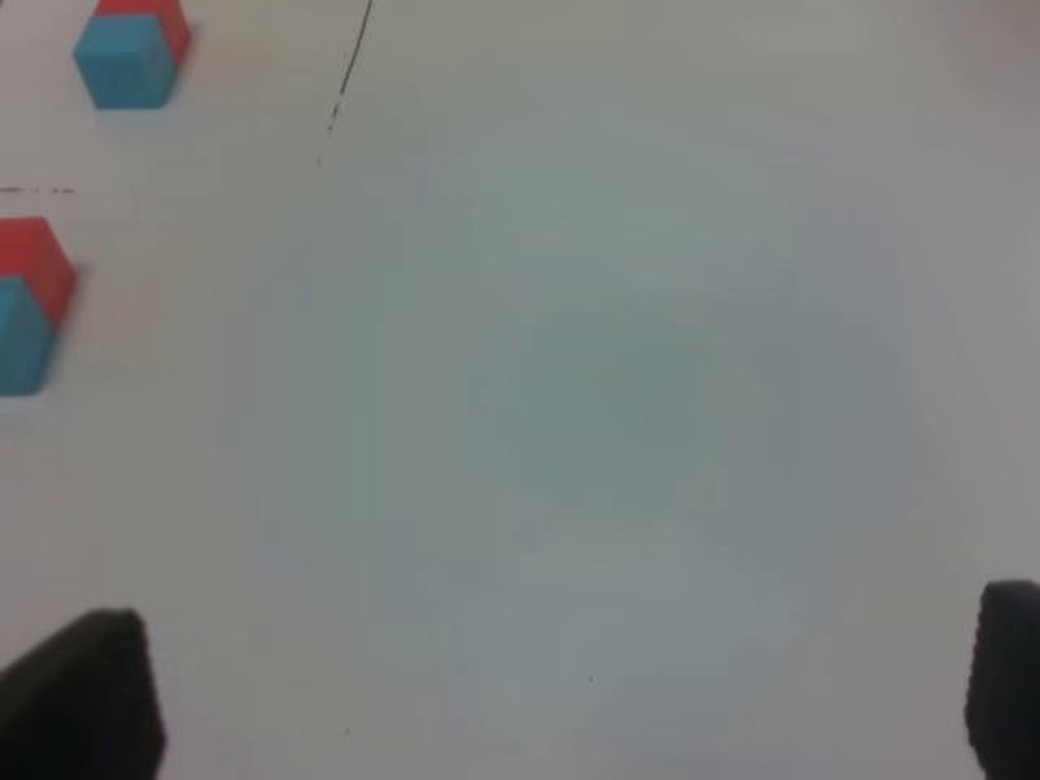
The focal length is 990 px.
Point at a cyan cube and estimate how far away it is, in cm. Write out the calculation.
Position in the image: (121, 56)
Opposite edges: (77, 61), (171, 61)
Size in pixels = 171 − 77 = 94 px
Real size ≈ 5.2 cm
Depth = focal length × real size / size in pixels = 990 × 5.2 / 94 = 54.8 cm
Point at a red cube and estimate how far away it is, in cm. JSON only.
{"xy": [34, 259], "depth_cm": 45.1}
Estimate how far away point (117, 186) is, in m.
0.54
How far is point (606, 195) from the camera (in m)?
0.54
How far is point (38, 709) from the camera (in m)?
0.09
